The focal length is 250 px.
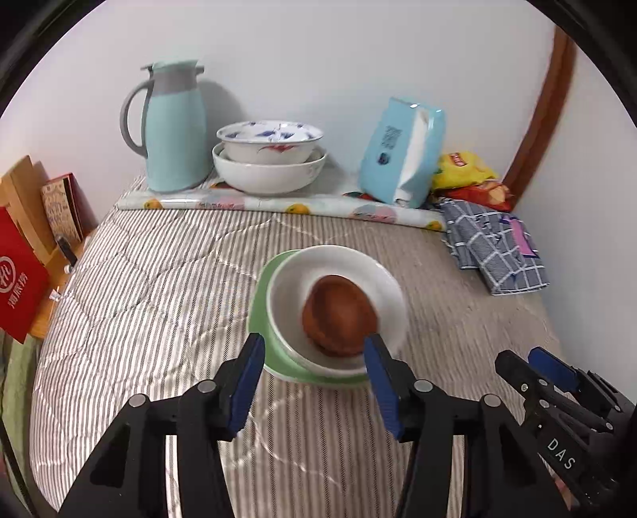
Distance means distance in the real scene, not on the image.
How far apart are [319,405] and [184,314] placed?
174 mm

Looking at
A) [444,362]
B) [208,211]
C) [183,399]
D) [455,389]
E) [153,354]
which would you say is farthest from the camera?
[208,211]

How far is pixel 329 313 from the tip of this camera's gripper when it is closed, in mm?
79

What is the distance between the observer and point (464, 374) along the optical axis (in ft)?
0.811

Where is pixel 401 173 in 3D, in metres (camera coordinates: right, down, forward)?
(0.147, -0.177, 0.373)

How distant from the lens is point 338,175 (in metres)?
0.491

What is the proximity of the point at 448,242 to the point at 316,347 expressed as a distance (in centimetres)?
34.9

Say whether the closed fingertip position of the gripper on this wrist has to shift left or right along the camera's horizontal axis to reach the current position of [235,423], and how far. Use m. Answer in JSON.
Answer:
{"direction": "left", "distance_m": 0.025}

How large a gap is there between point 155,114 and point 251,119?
0.204m

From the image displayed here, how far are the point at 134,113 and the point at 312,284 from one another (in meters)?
0.538

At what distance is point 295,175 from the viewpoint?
0.333m

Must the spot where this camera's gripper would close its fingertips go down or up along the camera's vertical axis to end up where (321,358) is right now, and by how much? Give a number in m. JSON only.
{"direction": "down", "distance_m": 0.028}

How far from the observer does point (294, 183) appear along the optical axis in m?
0.348

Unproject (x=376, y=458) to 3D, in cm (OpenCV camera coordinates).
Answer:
(5.9, 17.2, 18.1)

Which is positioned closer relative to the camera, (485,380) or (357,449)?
(357,449)

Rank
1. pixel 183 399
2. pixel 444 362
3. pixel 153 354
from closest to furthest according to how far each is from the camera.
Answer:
pixel 183 399 < pixel 153 354 < pixel 444 362

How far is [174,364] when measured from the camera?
20.9 cm

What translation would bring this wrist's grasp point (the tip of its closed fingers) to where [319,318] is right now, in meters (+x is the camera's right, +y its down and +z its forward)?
(0.004, -0.002, 0.062)

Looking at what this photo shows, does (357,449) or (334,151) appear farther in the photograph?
(334,151)

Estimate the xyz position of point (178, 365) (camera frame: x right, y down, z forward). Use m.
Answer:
(-0.138, 0.089, 0.210)

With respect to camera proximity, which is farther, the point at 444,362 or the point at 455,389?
the point at 444,362

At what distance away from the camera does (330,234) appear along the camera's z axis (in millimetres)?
362

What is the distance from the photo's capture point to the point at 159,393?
18.7 centimetres

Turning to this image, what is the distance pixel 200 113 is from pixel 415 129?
14.19 inches

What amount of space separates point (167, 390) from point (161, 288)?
12.7 cm

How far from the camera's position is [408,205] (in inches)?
16.27

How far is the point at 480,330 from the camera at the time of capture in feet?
0.965
